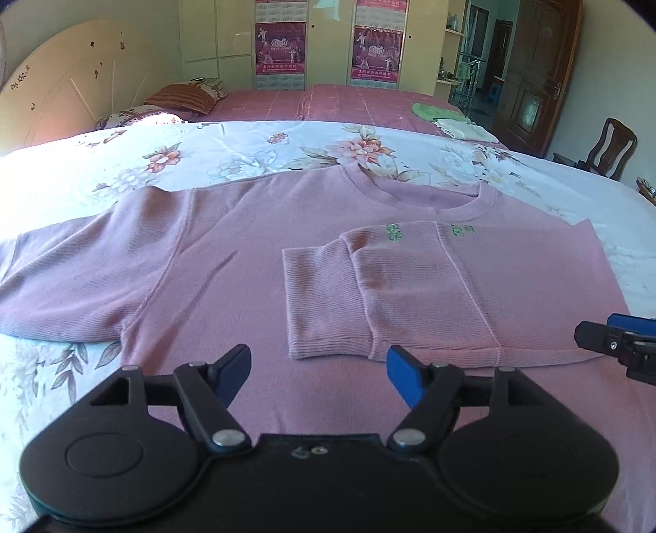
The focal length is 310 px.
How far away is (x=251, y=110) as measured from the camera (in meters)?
1.406

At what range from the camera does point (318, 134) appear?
431 mm

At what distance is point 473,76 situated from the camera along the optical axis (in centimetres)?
327.4

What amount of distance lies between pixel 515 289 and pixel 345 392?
18.3cm

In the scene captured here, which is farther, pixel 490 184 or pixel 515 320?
pixel 490 184

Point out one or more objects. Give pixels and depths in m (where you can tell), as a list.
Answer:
- pink bed [328,102]: 1.352 m
- floral bedsheet [245,151]: 0.388 m
- wooden chair [607,147]
- pink long-sleeved shirt [229,262]: 0.244 m

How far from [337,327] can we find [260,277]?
2.87 inches

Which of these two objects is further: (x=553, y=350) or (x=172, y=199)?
(x=172, y=199)

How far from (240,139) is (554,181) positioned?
0.539 meters

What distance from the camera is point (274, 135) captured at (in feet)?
1.384

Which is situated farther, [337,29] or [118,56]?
[337,29]

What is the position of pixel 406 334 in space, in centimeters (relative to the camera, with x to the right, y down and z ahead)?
(5.9, 3.9, 20.4)

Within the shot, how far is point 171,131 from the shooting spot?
437mm

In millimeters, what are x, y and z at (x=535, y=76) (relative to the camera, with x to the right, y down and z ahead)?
(2141, -2004, 1965)

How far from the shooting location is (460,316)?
217mm

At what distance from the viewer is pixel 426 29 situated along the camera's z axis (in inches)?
67.13

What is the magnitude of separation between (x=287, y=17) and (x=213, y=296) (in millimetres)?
2432

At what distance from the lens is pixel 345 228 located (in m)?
0.278
